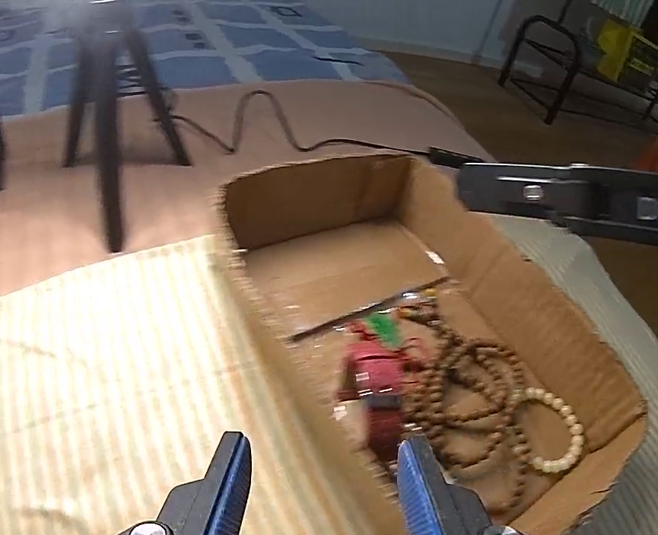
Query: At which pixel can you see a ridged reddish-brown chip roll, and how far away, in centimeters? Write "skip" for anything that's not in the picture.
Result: skip
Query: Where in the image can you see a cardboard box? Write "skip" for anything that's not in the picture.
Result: (585,335)
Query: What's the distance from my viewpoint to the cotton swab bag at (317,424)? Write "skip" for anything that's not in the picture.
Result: skip
